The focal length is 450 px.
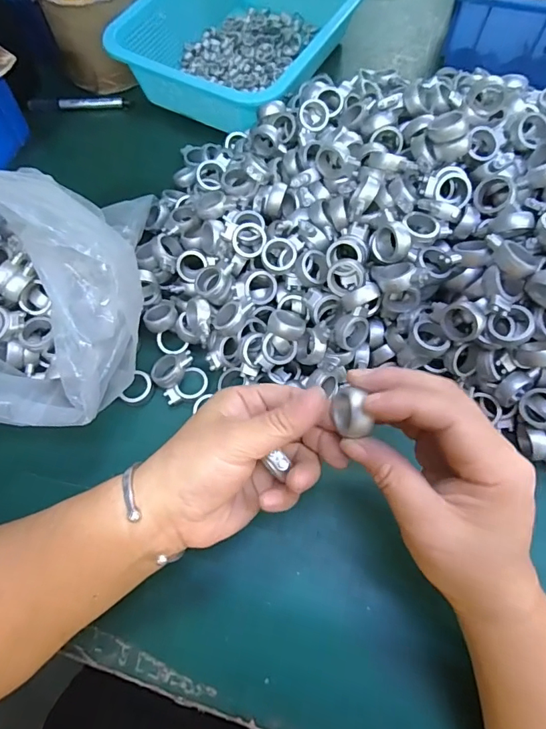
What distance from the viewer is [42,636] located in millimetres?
240

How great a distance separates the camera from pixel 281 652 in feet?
0.923

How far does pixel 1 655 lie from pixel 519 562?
25.7 cm

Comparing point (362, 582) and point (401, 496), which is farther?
point (362, 582)

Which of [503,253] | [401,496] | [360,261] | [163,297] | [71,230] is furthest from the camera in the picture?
[163,297]

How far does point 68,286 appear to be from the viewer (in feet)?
0.923

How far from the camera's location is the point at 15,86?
436 millimetres

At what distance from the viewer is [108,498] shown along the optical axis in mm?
242

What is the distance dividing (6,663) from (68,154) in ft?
1.488

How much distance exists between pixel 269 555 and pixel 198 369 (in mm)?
140

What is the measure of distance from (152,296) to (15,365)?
11.1 centimetres

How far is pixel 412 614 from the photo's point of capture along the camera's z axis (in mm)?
290

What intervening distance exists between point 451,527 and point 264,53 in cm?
50.8

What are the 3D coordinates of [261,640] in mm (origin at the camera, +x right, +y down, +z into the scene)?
(-7, 168, 284)

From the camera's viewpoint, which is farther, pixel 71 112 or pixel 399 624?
pixel 71 112

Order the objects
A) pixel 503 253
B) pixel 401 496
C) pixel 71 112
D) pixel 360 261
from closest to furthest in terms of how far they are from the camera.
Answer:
pixel 401 496 < pixel 503 253 < pixel 360 261 < pixel 71 112

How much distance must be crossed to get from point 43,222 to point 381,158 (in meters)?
0.227

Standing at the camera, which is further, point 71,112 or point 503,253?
point 71,112

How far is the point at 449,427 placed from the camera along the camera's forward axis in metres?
0.208

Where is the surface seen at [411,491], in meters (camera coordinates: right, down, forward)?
(0.067, 0.061, 0.223)

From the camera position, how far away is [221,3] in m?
0.503

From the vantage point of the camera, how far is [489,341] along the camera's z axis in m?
0.297

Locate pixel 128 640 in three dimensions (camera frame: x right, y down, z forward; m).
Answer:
(-0.089, 0.169, 0.283)
